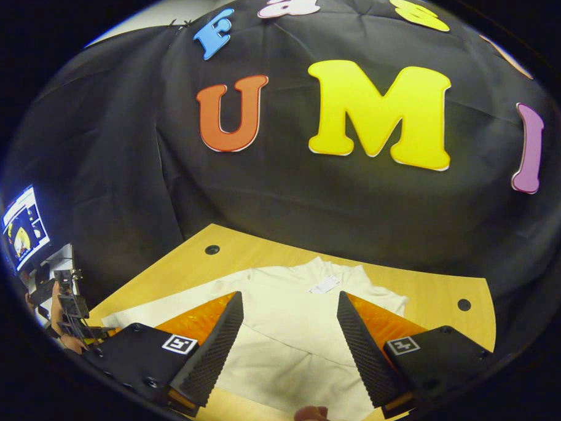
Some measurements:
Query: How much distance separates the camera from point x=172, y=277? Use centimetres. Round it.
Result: Depth: 52 cm.
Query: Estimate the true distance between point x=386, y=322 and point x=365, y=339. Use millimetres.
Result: Roughly 23 mm in a straight line.
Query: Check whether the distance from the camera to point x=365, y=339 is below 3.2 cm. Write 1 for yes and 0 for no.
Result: 0
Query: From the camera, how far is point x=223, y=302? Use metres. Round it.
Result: Its depth is about 0.13 m.
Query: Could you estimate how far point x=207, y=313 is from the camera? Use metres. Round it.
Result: 0.11 m or so.
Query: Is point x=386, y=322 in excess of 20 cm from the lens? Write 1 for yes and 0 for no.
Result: 0
